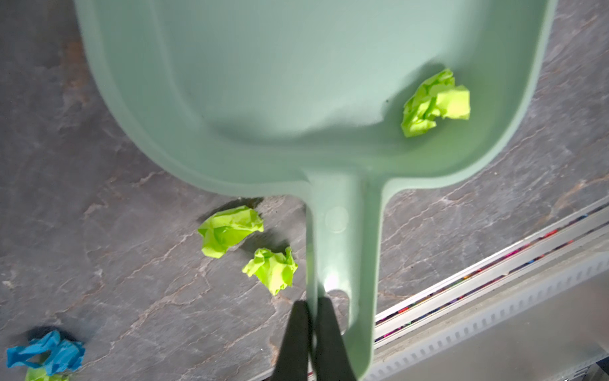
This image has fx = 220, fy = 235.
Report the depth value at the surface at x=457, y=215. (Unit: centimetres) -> 16.1cm
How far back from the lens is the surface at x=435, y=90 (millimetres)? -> 92mm
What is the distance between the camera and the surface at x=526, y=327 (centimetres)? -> 29.2cm
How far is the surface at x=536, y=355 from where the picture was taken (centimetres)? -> 35.4cm
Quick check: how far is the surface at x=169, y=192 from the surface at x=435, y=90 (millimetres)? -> 132mm
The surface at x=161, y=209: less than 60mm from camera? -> no
